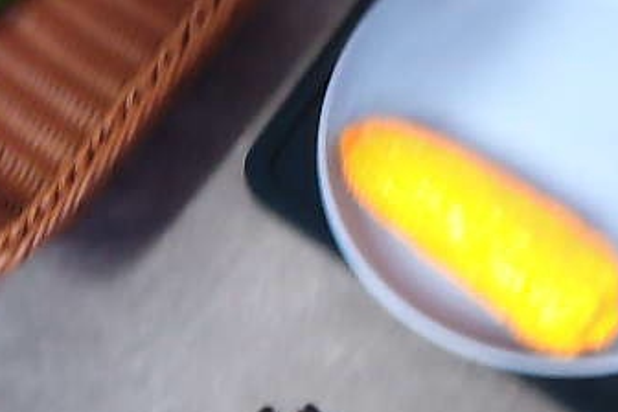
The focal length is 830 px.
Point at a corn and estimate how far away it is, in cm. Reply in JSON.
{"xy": [550, 278], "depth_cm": 30.0}
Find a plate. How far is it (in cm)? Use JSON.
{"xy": [607, 48], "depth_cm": 37.0}
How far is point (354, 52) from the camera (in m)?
0.377
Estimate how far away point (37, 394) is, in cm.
39.2
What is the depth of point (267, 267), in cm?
38.3
